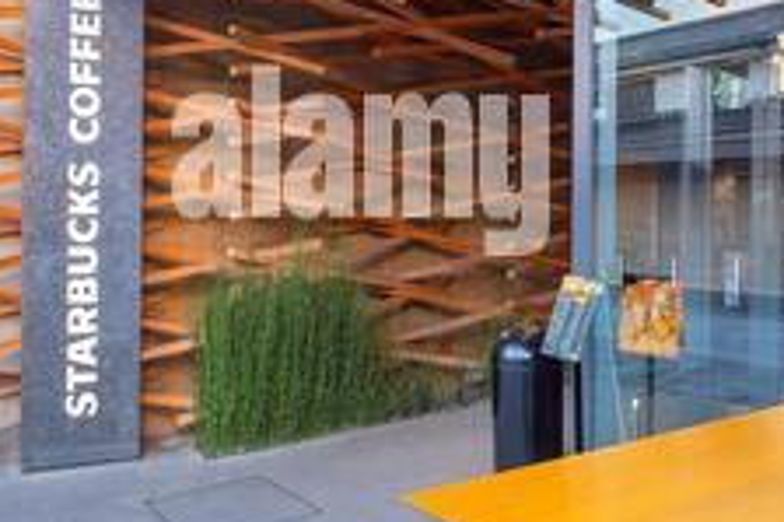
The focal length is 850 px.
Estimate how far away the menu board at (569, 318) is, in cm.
366.2
